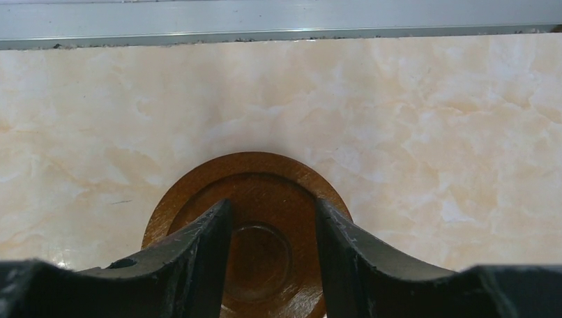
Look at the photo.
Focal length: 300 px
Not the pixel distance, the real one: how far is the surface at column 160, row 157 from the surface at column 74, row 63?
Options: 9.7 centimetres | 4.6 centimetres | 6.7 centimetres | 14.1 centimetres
6.7 centimetres
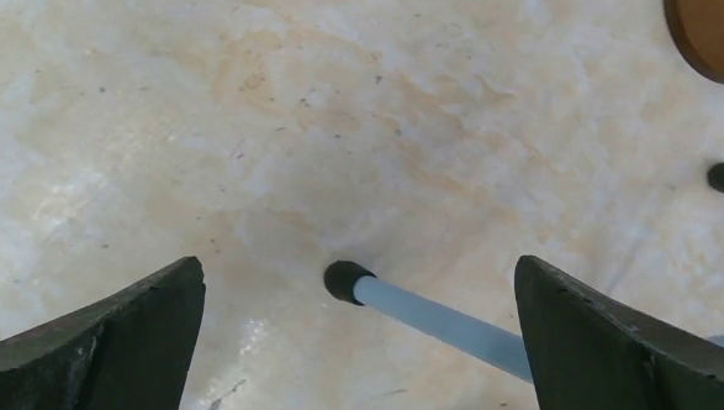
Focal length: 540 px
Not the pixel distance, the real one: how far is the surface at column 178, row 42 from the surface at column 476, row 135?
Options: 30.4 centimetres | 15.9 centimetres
15.9 centimetres
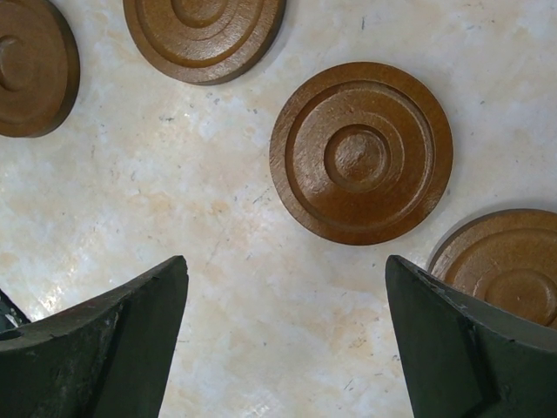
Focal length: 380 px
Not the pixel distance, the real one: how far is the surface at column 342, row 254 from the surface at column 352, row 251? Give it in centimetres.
0.7 centimetres.
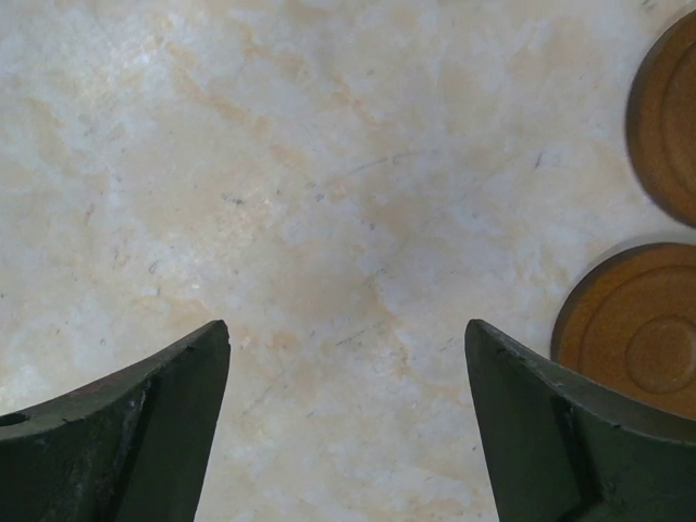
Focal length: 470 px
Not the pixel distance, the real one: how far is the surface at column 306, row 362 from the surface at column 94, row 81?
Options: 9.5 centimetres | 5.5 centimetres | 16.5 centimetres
16.5 centimetres
